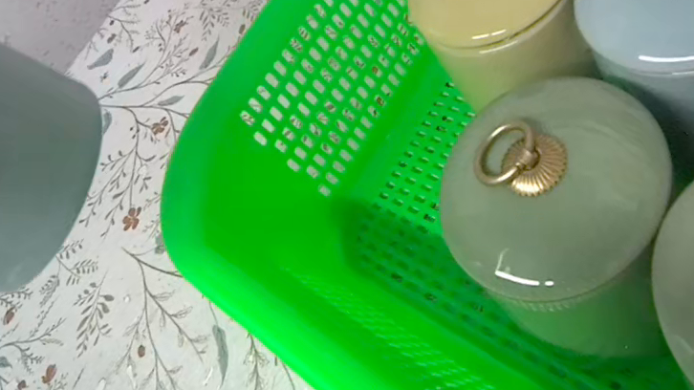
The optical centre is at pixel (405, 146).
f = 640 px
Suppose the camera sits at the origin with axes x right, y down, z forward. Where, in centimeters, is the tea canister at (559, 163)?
(5.0, 0.9, 21.0)
